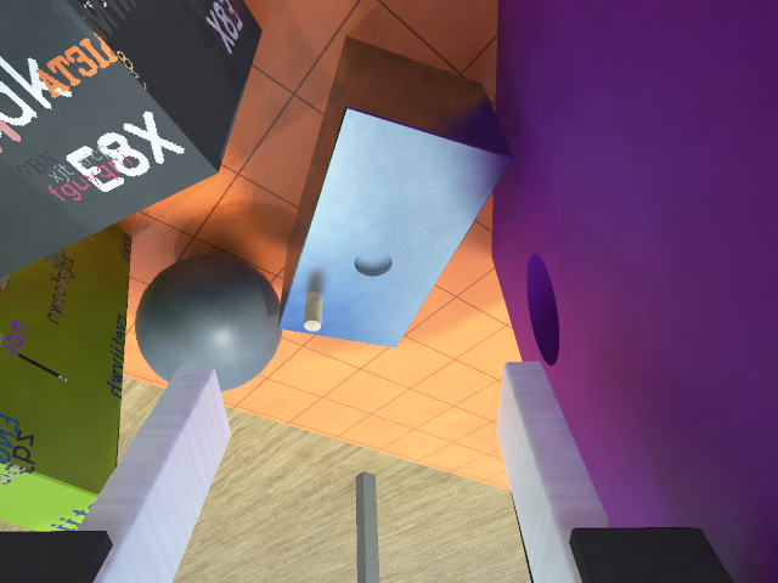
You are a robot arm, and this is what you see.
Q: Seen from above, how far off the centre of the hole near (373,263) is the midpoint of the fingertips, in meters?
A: approximately 0.023 meters
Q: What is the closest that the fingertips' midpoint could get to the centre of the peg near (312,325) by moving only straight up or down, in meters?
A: approximately 0.045 meters
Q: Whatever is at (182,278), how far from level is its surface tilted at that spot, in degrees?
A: approximately 88 deg
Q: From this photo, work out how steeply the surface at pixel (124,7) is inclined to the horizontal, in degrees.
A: approximately 90 deg
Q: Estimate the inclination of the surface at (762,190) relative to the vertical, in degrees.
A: approximately 0 deg
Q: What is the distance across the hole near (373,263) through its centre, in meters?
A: approximately 0.014 meters
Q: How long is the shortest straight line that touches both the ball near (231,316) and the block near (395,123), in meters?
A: approximately 0.006 meters
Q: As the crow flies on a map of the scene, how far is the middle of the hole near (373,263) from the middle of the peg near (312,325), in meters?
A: approximately 0.030 meters
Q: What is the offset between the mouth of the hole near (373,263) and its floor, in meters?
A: approximately 0.003 meters
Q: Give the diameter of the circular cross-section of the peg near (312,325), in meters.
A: approximately 0.007 meters
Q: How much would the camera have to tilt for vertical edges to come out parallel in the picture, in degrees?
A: approximately 42 deg
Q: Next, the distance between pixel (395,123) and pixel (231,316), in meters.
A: approximately 0.112 meters
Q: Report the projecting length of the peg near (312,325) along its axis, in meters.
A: approximately 0.015 meters
